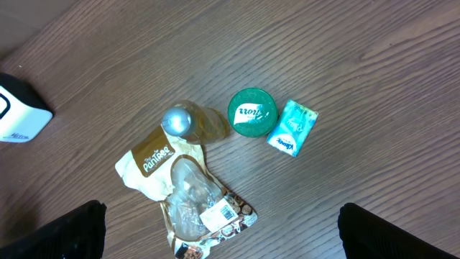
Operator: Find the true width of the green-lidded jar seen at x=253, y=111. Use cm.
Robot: I'd say 6.3 cm.
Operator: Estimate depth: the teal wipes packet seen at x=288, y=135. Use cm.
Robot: About 35.1 cm from the camera.
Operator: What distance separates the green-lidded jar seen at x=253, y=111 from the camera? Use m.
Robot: Close to 0.299 m.
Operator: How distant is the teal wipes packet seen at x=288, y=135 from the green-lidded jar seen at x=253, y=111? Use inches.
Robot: Close to 3.4 in.
